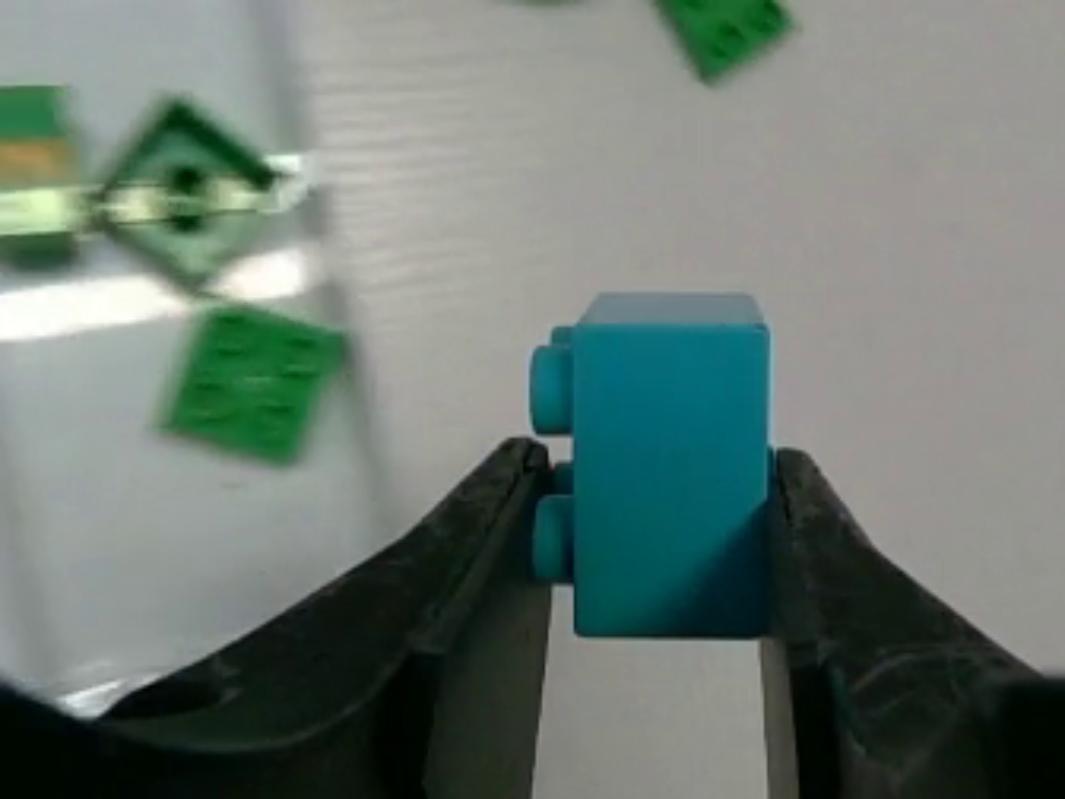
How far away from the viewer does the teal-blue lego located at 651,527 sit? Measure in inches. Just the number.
5.0

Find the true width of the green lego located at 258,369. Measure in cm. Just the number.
3.0

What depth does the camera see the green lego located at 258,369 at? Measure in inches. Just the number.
11.1

